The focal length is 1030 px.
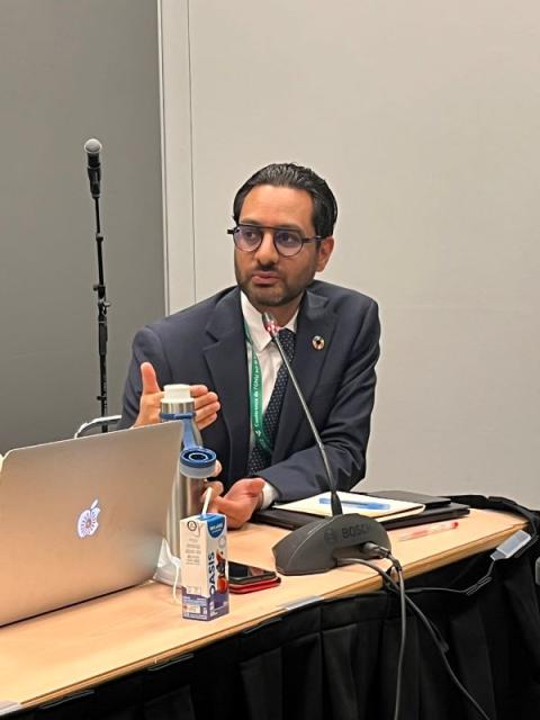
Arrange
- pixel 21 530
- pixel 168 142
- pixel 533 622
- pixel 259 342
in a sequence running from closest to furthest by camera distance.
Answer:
pixel 21 530, pixel 533 622, pixel 259 342, pixel 168 142

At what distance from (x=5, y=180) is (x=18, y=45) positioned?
46 cm

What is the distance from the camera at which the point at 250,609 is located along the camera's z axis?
139 centimetres

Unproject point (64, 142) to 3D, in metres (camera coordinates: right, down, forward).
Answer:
(-0.71, -0.76, 3.56)

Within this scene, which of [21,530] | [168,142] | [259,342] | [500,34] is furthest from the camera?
[168,142]

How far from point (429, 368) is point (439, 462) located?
12.6 inches

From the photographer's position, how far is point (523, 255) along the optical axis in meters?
3.25

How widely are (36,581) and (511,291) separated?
7.45 feet

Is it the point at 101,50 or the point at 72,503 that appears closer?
the point at 72,503

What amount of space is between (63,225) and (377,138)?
112 centimetres

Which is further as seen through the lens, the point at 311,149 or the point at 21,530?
the point at 311,149

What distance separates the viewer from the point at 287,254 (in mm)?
2217

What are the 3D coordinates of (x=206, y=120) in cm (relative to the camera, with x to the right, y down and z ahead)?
(-24, -90, 385)

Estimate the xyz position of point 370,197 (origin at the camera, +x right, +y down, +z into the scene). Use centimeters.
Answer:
(34, -55, 349)

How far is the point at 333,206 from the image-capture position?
236 centimetres

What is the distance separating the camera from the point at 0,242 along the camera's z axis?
340 cm

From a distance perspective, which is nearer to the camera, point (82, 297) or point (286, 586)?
point (286, 586)

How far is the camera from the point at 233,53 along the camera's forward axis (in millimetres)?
3781

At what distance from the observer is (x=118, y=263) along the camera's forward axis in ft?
12.4

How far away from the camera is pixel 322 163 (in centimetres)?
360

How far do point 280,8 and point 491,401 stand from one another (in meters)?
1.59

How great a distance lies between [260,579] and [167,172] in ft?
8.76

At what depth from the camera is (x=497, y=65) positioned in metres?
3.23
